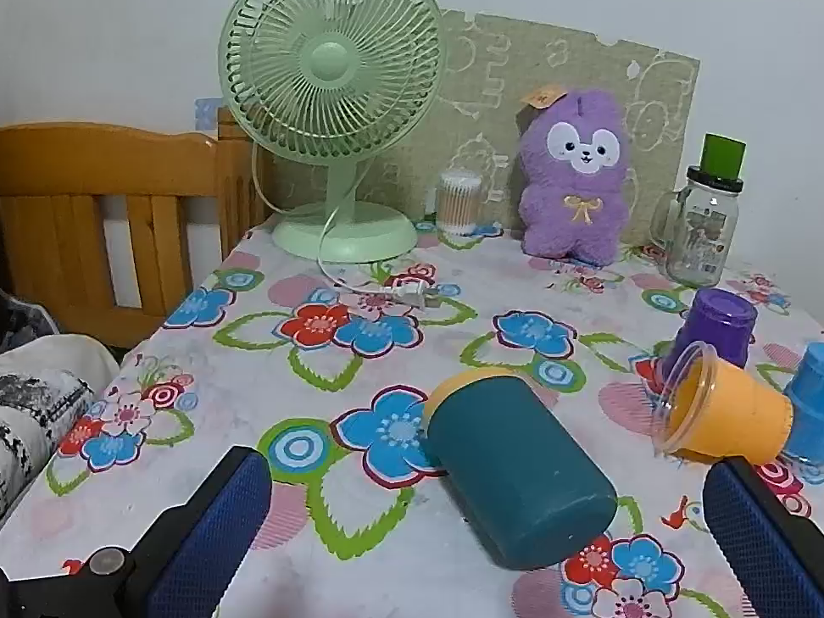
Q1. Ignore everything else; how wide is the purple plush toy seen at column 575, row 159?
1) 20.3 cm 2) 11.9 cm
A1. 2

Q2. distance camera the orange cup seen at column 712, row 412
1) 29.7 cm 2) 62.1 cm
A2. 1

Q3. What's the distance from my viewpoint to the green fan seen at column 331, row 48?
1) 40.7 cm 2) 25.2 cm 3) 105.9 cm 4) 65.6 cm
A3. 1

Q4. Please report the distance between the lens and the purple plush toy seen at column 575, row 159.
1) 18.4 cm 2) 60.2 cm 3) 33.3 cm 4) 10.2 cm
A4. 2

